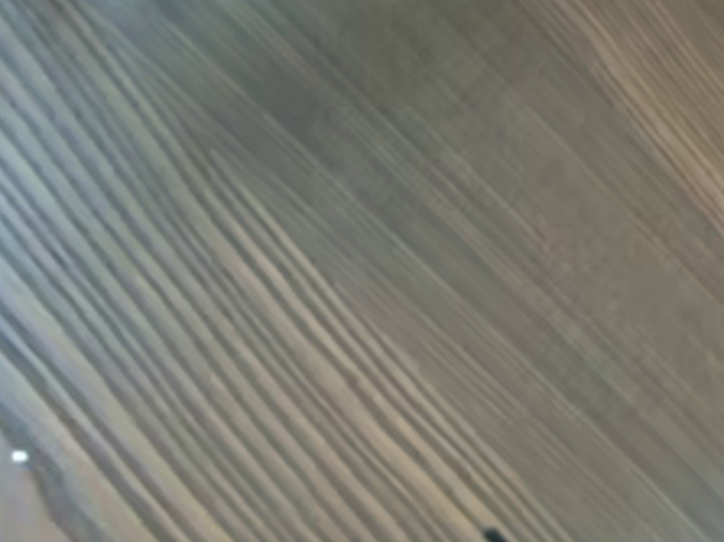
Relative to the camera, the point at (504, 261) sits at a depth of 0.382 meters.
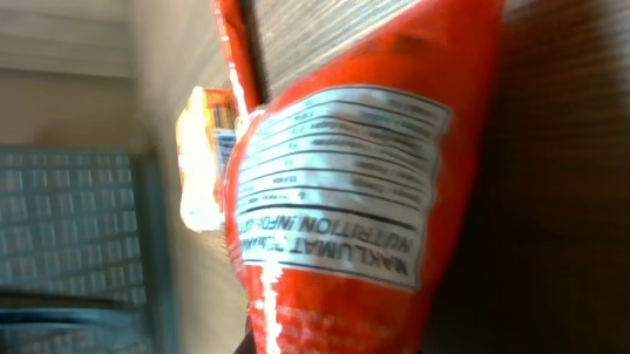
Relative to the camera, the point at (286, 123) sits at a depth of 0.076 meters.
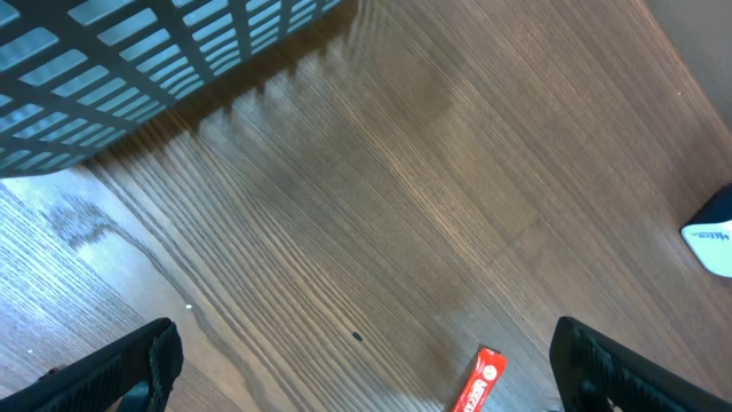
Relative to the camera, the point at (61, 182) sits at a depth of 0.331 meters.
